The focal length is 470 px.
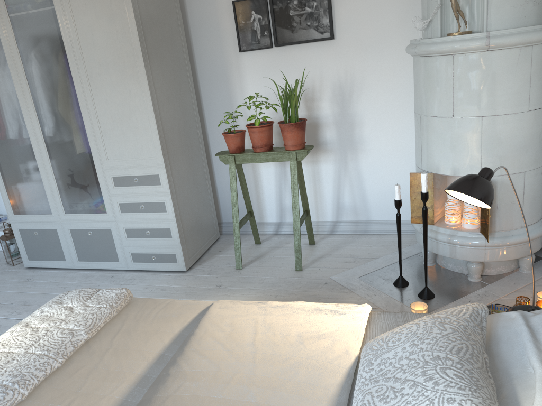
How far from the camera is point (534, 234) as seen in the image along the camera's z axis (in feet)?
8.32

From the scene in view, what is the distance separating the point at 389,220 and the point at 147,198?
1751 mm

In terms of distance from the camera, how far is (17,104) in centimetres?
549

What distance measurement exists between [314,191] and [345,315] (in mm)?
2122

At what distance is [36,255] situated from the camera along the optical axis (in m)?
3.64

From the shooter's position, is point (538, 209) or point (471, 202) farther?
point (538, 209)

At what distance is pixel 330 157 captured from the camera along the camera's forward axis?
11.3 ft

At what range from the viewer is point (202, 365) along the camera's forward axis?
1288mm

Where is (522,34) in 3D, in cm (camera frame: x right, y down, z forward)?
(117, -82, 218)

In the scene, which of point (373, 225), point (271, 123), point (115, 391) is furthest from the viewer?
point (373, 225)

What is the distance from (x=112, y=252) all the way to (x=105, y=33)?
59.1 inches

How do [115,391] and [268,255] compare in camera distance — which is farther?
[268,255]

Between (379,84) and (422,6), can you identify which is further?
(379,84)

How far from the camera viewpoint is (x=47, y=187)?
337cm

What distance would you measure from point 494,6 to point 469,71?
31 cm

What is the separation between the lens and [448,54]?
2.33m

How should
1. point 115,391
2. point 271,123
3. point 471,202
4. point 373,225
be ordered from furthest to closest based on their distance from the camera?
point 373,225
point 271,123
point 471,202
point 115,391

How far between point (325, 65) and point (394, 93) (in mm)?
510

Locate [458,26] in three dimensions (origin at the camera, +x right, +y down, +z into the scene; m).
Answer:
(0.96, -0.95, 2.42)

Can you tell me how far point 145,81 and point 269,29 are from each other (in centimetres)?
97

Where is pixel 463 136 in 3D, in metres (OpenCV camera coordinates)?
(1.00, -0.39, 2.43)

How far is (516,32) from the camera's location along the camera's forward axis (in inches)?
86.1

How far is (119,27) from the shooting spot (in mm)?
2787
